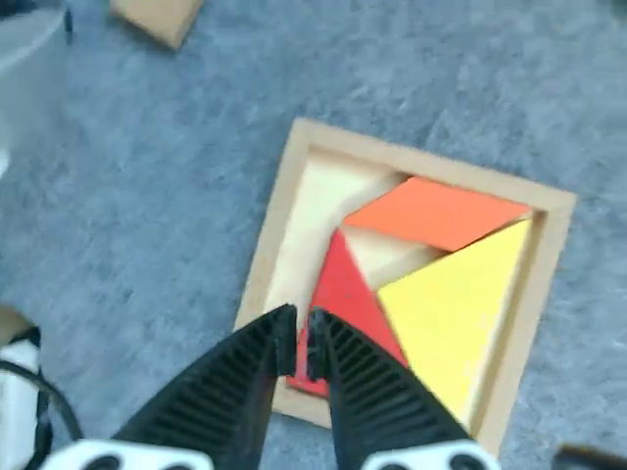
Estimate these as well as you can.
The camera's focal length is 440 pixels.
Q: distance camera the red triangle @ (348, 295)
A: About 20 centimeters from the camera.
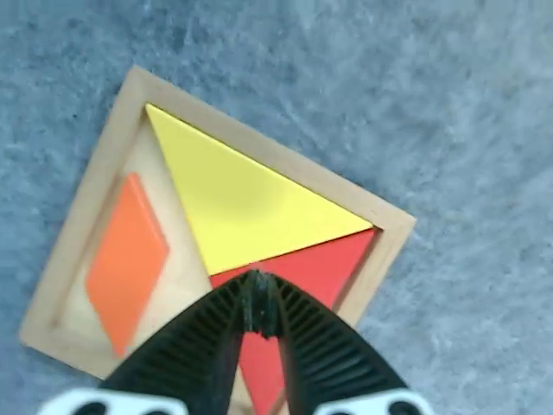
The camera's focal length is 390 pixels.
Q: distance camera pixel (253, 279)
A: About 12 centimeters from the camera.
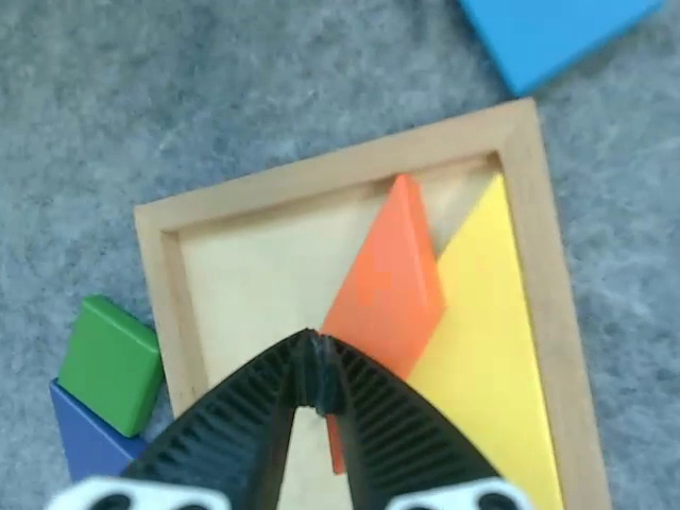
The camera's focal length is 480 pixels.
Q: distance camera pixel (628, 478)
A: About 12 centimeters from the camera.
